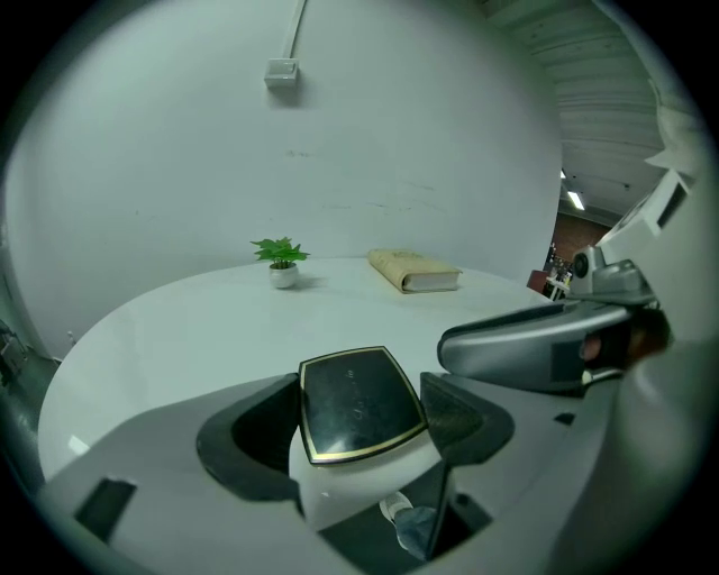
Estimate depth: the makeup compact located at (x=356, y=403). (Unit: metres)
Estimated at 0.083 m.

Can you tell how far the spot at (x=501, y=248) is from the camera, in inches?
Around 30.4 in.

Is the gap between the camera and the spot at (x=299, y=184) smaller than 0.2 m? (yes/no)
no

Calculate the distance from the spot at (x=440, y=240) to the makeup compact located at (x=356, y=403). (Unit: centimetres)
Roughly 71.3 cm.

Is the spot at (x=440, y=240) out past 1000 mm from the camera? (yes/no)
no

